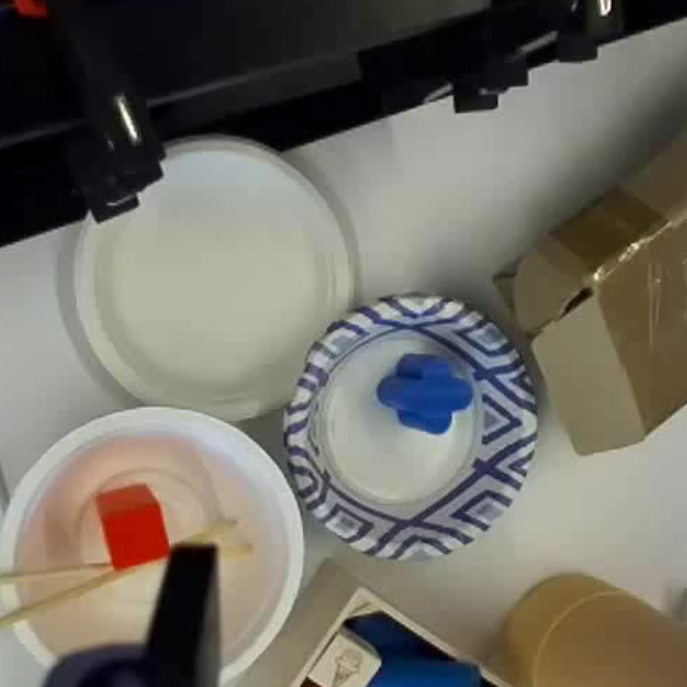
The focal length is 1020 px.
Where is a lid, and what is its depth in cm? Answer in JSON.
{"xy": [214, 274], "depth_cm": 56.0}
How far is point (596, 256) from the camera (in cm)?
53.0
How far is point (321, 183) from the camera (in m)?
0.571
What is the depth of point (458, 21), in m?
0.446
